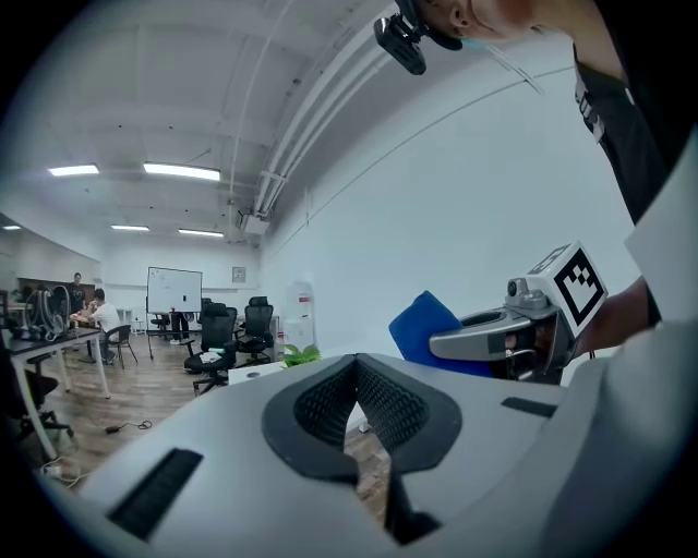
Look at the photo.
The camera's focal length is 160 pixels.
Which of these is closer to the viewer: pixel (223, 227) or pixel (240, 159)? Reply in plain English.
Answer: In this photo, of pixel (223, 227) and pixel (240, 159), the one closer to the camera is pixel (240, 159).
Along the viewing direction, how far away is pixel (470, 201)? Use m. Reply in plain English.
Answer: From the lens, pixel (470, 201) is about 0.71 m away.
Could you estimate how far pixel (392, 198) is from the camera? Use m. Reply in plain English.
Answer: Measured from the camera, pixel (392, 198) is 1.12 m away.
